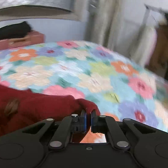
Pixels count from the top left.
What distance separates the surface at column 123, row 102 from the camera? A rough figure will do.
The camera sees the surface at column 123, row 102 at a depth of 37 centimeters.

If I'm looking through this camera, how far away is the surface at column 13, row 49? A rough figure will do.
The z-distance from the camera to the surface at column 13, row 49 is 57 centimeters.

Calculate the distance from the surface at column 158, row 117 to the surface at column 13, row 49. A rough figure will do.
The straight-line distance between the surface at column 158, row 117 and the surface at column 13, row 49 is 80 centimeters.

